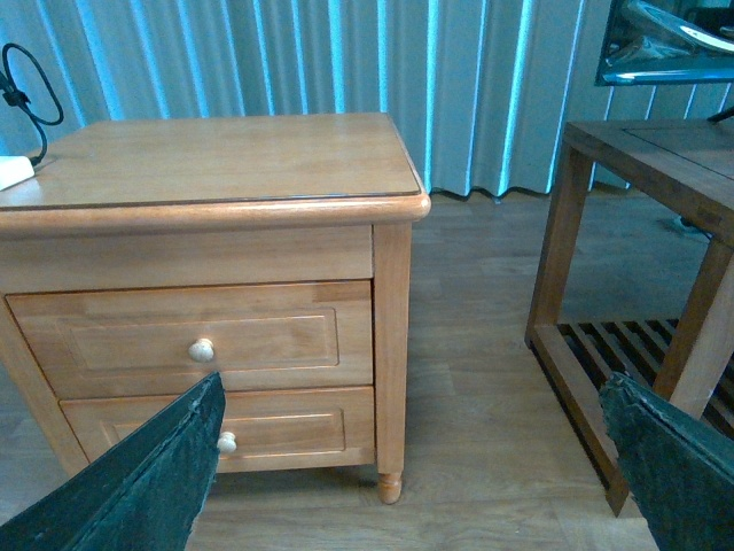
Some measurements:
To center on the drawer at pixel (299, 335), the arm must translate left.
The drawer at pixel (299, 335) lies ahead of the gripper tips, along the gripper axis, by 327 millimeters.
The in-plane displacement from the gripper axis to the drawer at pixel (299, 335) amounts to 84 millimeters to the left and 232 millimeters down.
